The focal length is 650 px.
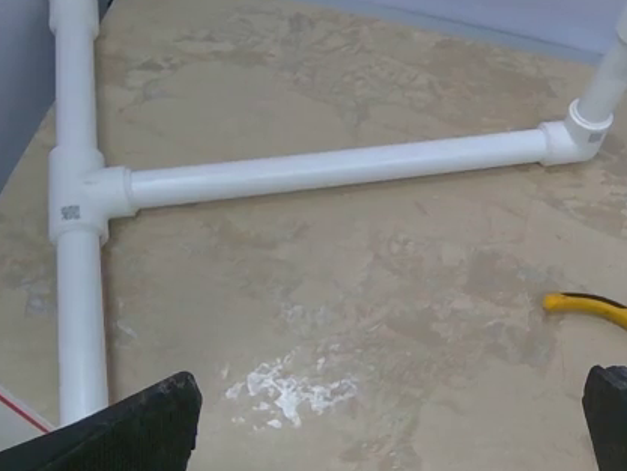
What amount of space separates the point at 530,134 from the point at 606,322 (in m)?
0.152

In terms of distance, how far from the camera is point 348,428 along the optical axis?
15.37 inches

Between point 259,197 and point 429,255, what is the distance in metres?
0.128

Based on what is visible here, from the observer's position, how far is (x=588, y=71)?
21.60 inches

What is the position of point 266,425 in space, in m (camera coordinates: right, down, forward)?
(-0.027, 0.114, 0.393)

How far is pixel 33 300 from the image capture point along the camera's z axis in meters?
0.440

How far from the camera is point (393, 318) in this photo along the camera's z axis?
1.401ft

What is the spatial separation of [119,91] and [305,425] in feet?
0.979

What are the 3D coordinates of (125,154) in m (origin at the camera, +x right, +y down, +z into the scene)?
(-0.131, -0.057, 0.500)

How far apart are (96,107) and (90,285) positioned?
0.542 ft

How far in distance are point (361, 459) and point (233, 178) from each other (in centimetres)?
20.5

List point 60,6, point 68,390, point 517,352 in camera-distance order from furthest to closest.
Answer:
point 60,6
point 517,352
point 68,390

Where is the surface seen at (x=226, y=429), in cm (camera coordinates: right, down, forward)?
(-5.0, 11.5, 39.3)

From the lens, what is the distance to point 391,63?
550 millimetres

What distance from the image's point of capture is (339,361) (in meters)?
0.412

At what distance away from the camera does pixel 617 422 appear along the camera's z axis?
11.7cm

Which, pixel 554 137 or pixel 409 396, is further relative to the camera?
pixel 554 137

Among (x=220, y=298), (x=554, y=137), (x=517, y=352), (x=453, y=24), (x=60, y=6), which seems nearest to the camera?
(x=517, y=352)

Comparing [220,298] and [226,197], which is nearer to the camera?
[220,298]

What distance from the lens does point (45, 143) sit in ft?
1.657

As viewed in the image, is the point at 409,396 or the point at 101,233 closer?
the point at 409,396

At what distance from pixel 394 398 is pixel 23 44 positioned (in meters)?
0.373

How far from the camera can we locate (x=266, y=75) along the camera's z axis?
54.2 centimetres
